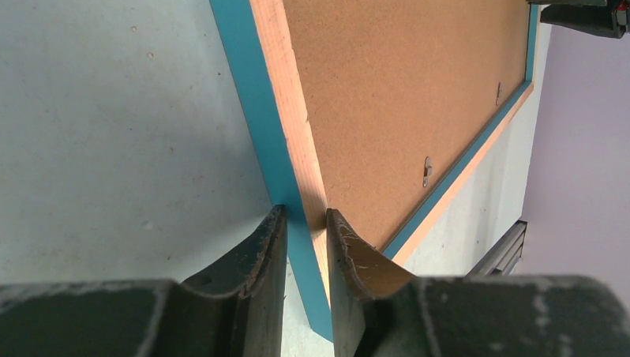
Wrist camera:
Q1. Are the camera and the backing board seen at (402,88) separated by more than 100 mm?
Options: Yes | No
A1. Yes

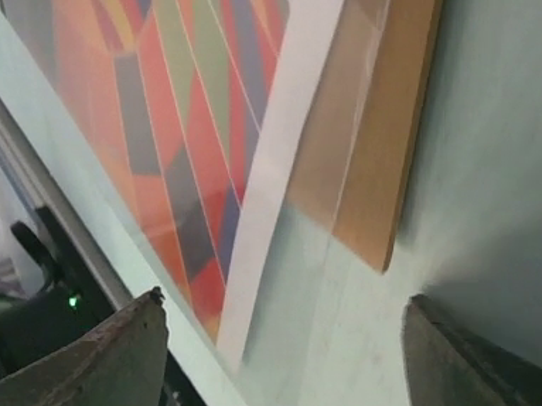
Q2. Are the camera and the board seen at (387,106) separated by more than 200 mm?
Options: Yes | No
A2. No

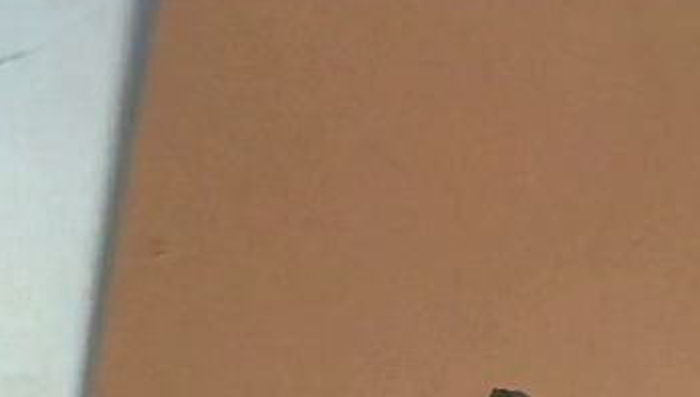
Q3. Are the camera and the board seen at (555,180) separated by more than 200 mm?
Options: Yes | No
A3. Yes

